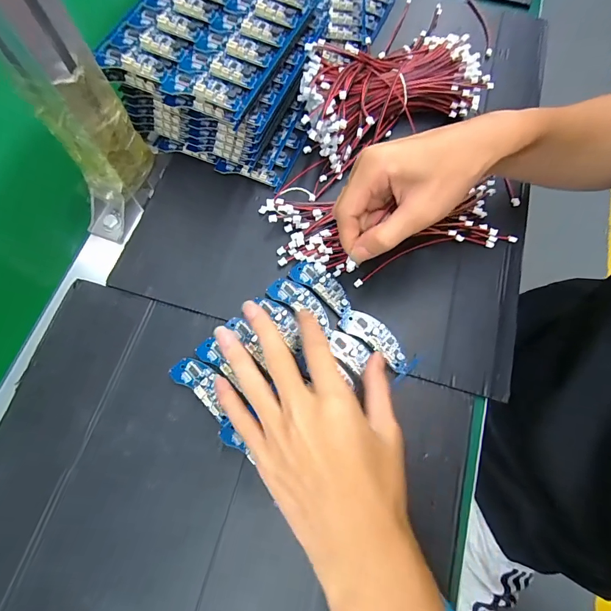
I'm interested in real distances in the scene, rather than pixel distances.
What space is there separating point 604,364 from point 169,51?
18.48 inches

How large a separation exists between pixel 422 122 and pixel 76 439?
451 mm

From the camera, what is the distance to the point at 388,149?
0.241 meters

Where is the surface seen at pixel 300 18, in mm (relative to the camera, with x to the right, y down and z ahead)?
(-4, -248, 312)

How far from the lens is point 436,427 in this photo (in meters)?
0.293

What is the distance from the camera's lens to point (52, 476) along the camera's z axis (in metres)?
0.273

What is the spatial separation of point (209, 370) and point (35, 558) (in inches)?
6.74

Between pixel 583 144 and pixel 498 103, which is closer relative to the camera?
pixel 583 144

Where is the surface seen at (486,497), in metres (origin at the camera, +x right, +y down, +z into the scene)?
(0.213, 0.226, 0.426)

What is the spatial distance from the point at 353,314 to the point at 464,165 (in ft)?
0.462

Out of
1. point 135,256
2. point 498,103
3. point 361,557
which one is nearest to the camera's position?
point 361,557

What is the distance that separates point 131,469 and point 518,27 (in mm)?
672

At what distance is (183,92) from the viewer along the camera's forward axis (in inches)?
11.26

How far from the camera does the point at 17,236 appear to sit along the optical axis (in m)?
0.778

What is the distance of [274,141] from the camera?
37.3cm

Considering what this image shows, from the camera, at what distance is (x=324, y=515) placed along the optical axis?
192mm

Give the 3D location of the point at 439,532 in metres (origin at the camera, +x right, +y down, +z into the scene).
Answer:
(0.098, 0.165, 0.263)

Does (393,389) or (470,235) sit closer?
(393,389)

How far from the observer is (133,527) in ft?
0.868

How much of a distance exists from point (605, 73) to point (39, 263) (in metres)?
1.435

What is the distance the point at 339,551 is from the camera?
184mm

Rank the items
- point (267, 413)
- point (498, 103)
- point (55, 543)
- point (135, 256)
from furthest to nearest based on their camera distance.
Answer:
point (498, 103), point (135, 256), point (55, 543), point (267, 413)

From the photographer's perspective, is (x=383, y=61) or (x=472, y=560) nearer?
(x=383, y=61)
